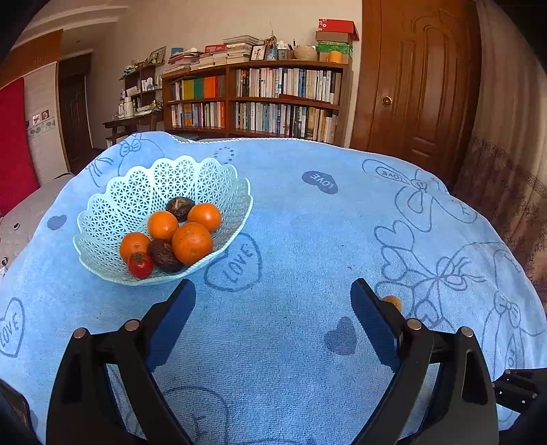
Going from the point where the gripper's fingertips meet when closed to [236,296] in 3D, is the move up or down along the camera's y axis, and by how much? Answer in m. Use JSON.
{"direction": "down", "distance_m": 0.031}

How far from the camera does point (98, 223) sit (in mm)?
201

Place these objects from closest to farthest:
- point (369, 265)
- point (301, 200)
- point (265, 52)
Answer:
point (369, 265) → point (301, 200) → point (265, 52)

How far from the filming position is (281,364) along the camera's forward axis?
0.136 metres

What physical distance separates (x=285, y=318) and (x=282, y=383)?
2.31 inches

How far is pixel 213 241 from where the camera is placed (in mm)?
194

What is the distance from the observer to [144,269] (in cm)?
16.5

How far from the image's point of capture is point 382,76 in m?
0.960

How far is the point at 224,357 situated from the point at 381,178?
0.441 metres

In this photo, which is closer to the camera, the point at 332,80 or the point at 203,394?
the point at 203,394

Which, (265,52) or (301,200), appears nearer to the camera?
(301,200)

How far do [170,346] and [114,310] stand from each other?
137 millimetres

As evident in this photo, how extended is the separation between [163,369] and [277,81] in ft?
4.855

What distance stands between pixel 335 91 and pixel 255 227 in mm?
1178

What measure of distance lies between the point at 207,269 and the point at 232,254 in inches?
1.30

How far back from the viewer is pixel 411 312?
168 millimetres

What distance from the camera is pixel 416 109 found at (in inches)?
37.72

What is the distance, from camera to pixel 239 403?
0.108 metres

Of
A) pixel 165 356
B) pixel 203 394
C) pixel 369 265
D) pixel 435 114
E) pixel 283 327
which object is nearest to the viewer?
pixel 165 356

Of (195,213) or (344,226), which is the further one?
(344,226)

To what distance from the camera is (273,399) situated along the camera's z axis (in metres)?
0.112

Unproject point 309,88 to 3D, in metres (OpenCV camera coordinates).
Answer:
(0.236, -0.838, 1.091)

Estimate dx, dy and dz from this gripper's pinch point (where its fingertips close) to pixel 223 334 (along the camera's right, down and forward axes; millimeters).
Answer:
(-39, 55, 23)

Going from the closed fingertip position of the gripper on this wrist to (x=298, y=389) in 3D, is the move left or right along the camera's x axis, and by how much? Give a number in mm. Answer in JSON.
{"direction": "right", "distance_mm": 20}

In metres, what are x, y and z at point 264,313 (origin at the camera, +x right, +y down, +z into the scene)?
(-0.006, 0.078, 0.173)

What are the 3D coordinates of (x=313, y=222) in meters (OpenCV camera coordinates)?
(0.056, -0.003, 0.275)

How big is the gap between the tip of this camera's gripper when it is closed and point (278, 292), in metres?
0.067
